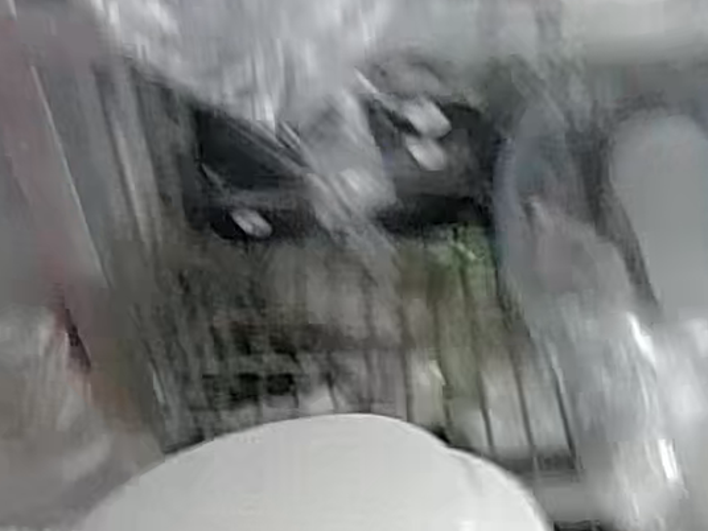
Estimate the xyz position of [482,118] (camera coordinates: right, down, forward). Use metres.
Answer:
(0.097, -0.110, 0.741)

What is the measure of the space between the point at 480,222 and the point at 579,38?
44.2 cm

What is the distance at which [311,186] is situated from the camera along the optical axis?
808 mm

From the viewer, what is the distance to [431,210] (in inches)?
32.75

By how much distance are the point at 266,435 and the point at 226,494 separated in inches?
0.90

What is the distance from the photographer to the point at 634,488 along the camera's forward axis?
0.646 metres

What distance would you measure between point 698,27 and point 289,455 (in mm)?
230

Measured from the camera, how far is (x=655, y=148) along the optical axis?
74.1 cm

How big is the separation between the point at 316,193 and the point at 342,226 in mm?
52

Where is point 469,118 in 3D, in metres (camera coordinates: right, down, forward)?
(0.088, -0.110, 0.744)

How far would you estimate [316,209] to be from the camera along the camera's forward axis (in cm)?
83.4

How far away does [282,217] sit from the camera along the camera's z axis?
2.774 feet

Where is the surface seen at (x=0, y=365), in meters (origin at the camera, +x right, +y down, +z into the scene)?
(-0.197, 0.056, 0.511)

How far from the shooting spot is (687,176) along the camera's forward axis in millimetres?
742

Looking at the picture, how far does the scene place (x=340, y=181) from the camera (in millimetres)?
796

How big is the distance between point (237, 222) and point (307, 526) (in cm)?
58.6

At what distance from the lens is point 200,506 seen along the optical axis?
292 mm
